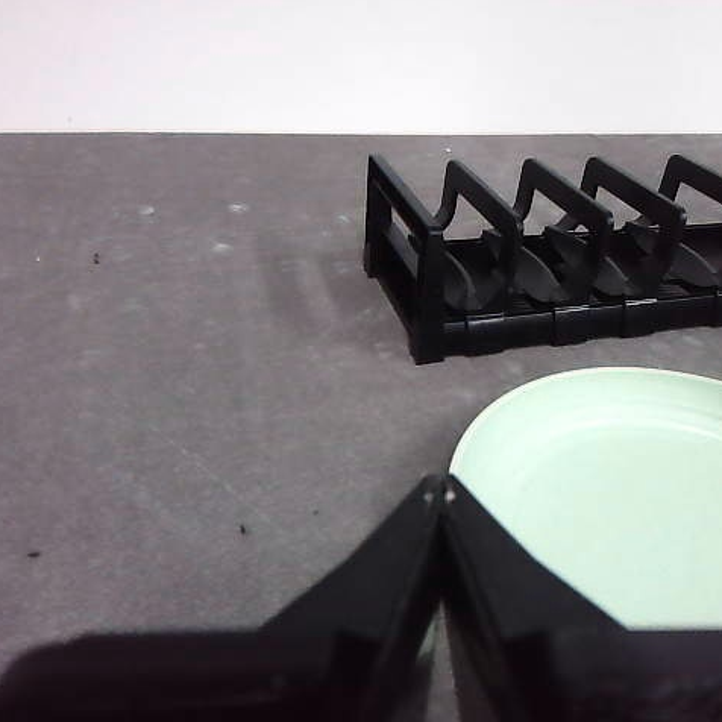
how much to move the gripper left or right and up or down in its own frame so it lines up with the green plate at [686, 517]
105 millimetres right / 95 millimetres down.
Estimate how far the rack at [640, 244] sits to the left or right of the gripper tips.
130 millimetres right.
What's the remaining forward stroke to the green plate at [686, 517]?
137 millimetres.
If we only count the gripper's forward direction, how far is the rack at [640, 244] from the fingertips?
329 millimetres.
